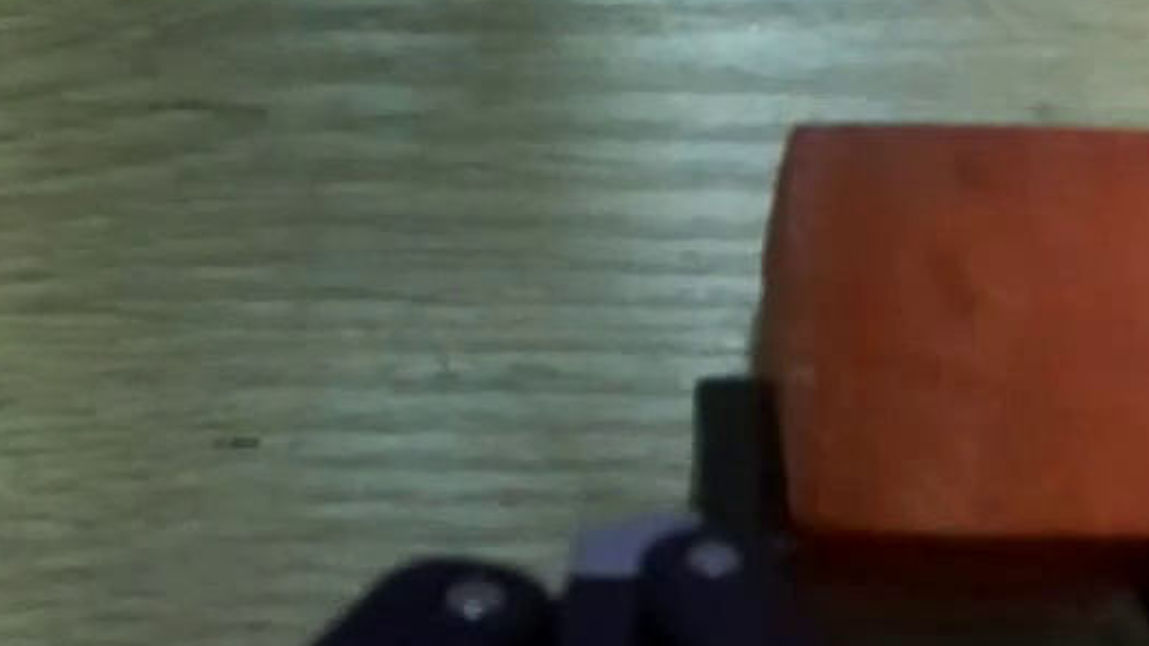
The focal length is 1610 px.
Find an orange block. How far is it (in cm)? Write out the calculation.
Pixel: (985, 318)
Edge pixels: (993, 564), (1000, 128)
Span in pixels = sqrt((1000 - 993)^2 + (564 - 128)^2) = 436 px
Real span: about 4.1 cm
Depth = focal length * real span / span in pixels = 1610 * 4.1 / 436 = 15.1 cm
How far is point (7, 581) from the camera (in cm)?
18.6
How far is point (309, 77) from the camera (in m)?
0.20
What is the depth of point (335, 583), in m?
0.18
